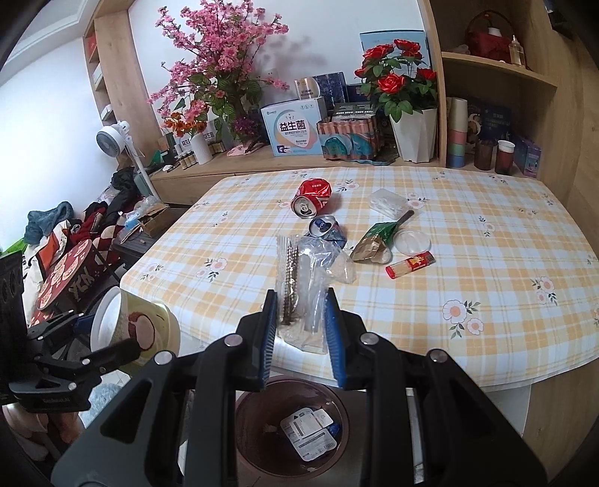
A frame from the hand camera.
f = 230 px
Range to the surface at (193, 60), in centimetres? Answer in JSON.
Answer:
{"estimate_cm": 82.4}
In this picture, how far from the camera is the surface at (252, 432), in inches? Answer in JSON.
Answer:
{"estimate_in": 16.7}
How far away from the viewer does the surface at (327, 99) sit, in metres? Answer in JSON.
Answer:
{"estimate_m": 0.833}
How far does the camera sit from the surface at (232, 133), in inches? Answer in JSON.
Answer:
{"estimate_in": 46.1}
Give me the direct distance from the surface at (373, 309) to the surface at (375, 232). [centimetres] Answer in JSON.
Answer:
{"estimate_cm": 14.1}
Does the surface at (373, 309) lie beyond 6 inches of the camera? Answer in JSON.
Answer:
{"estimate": true}
